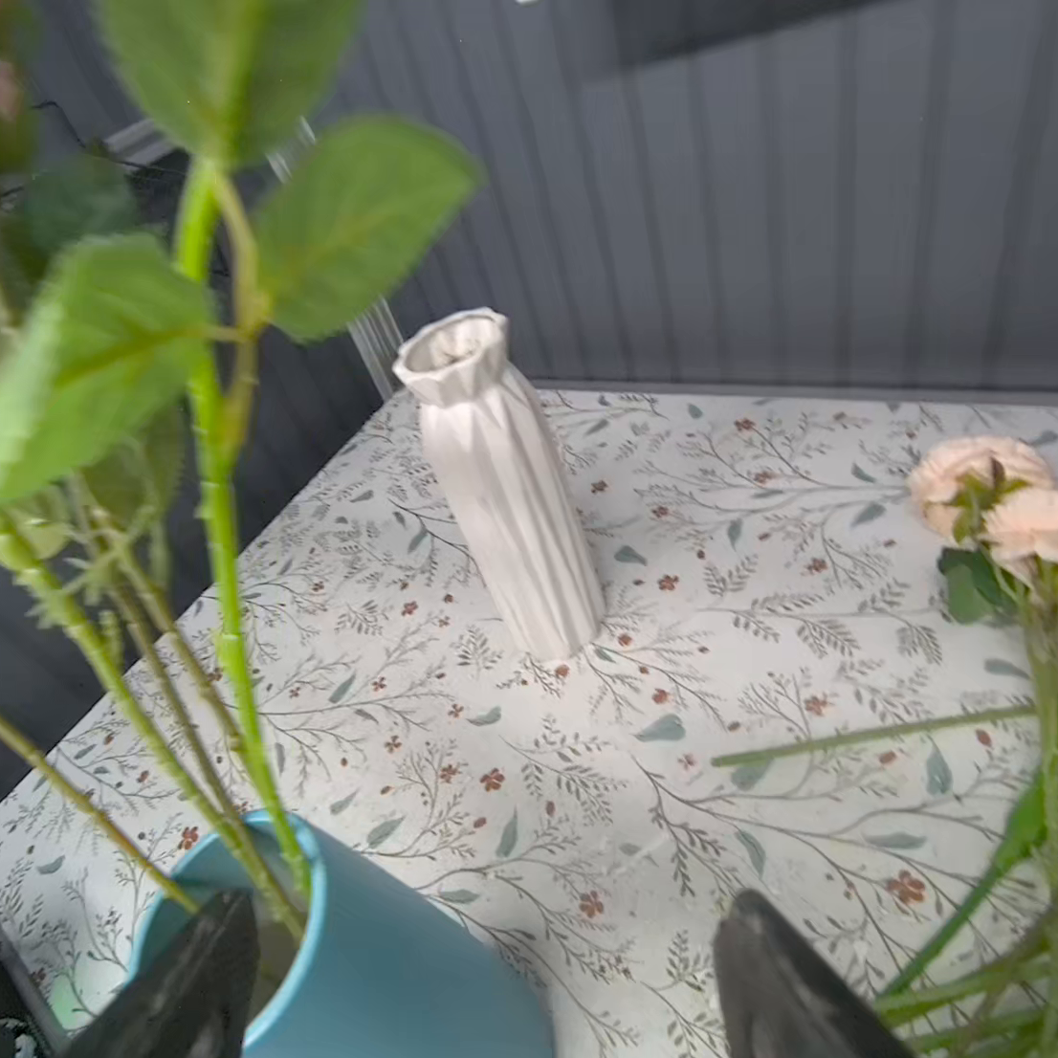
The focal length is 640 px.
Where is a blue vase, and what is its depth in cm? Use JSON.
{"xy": [398, 993], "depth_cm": 21.7}
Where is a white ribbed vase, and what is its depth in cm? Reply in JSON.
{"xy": [508, 498], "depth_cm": 40.5}
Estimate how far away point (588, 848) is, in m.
0.397
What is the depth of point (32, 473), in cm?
9.0
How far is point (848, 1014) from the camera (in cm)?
6.7
